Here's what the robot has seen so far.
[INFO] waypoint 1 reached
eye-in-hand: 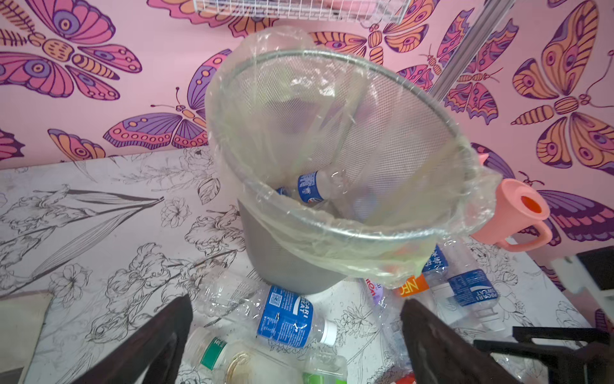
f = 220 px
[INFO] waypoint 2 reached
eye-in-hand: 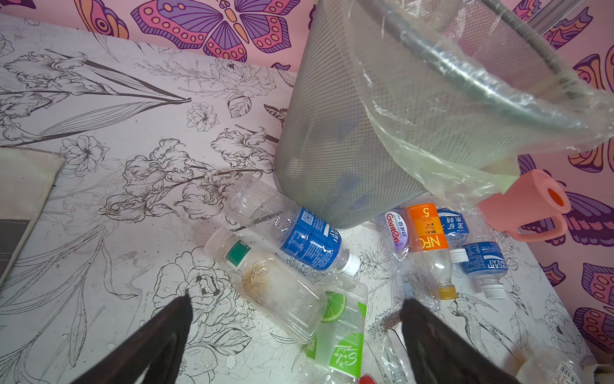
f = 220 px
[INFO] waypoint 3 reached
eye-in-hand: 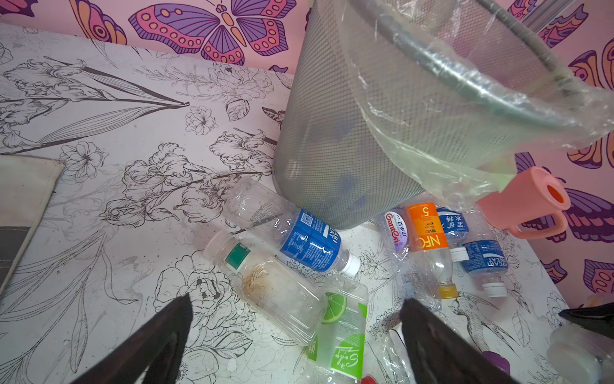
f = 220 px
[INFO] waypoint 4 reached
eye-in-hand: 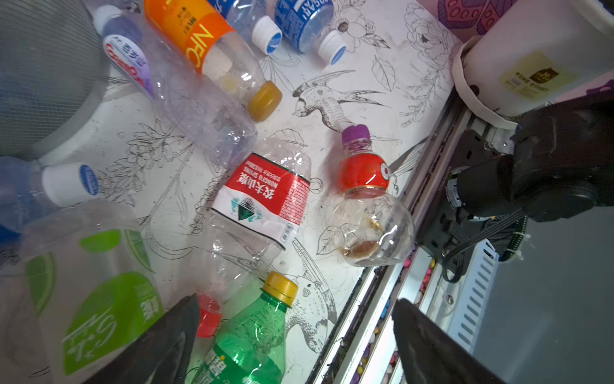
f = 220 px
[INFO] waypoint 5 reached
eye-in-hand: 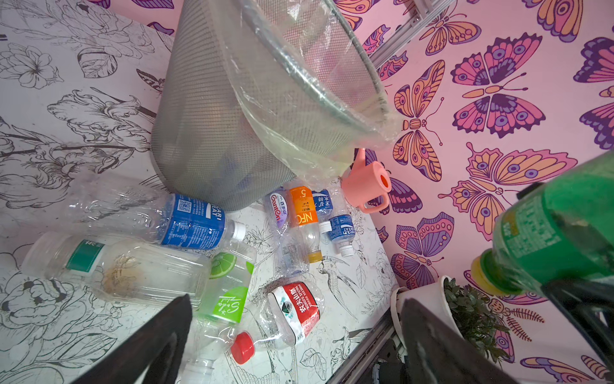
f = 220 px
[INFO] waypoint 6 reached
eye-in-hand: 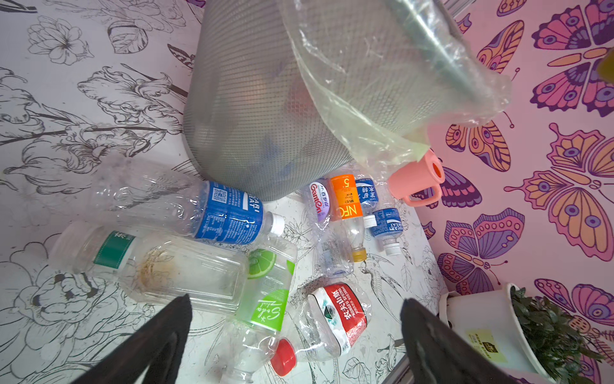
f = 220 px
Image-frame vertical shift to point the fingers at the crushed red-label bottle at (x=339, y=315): down
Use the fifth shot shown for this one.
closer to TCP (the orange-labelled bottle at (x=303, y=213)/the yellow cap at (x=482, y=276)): the yellow cap
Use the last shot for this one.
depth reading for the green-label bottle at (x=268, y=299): 24.2 centimeters
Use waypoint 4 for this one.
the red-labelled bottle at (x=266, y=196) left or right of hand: left
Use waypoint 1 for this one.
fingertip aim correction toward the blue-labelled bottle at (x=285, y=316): 1.6 centimeters left / 20.1 centimeters down
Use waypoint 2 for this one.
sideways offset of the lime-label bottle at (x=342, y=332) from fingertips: 5.4 centimeters right
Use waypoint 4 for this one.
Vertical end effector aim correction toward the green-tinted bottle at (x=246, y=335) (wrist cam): down
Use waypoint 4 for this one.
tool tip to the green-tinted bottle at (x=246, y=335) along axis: 3.9 centimeters
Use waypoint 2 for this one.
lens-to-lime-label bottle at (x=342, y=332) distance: 25.4 centimeters
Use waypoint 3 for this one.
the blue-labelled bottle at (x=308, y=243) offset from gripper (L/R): 1.6 centimeters right
